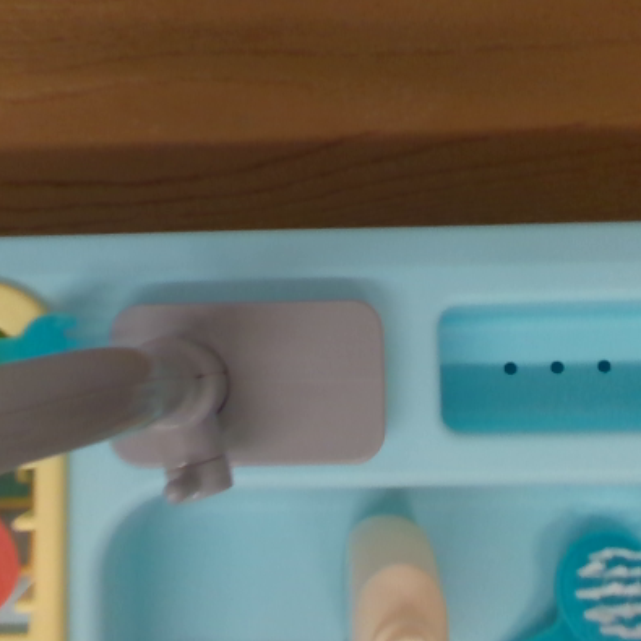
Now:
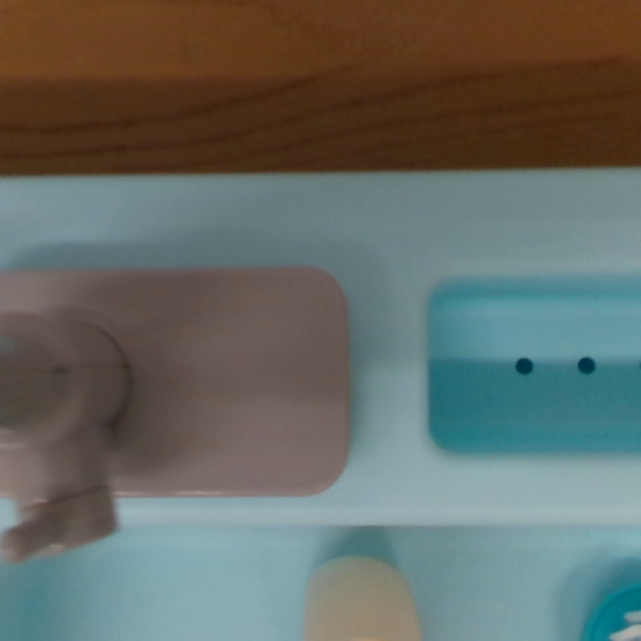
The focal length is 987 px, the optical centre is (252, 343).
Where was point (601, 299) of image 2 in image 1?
[567, 317]
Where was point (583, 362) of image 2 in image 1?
[554, 365]
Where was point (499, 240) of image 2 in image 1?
[490, 278]
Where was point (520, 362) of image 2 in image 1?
[507, 365]
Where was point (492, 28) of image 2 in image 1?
[483, 100]
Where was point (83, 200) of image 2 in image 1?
[186, 251]
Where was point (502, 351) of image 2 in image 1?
[493, 357]
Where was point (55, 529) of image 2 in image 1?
[195, 483]
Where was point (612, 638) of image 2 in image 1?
[578, 572]
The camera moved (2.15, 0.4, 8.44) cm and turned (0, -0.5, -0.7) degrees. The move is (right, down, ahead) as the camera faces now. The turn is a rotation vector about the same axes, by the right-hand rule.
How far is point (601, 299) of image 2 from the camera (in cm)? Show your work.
Match in image 1: (567, 317)
Lens distortion: small
With the camera's turn undone = (567, 317) rotated by (0, 0.5, 0.7) degrees = (577, 321)
Shift in x = 577 − 601 = -24 px
Pixels from centre = 577 − 252 = 325 px
Depth = (focal length × move right − pixels from centre × move ahead) / shift = (987 × 2.15 − 325 × 8.44) / (-24) = (2122.05 − 2743) / (-24) = -620.95 / (-24) = 25.9 cm
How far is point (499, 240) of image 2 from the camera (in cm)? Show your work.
Match in image 1: (490, 278)
Lens distortion: small
With the camera's turn undone = (490, 278) rotated by (0, 0.5, 0.7) degrees = (500, 281)
Shift in y = 281 − 240 = 41 px
Pixels from centre = 281 − 343 = -62 px
Depth = (focal length × move down − pixels from centre × move ahead) / shift = (987 × 0.4 − (-62) × 8.44) / 41 = (394.8 − (-523.28)) / 41 = 918.08 / 41 = 22.4 cm
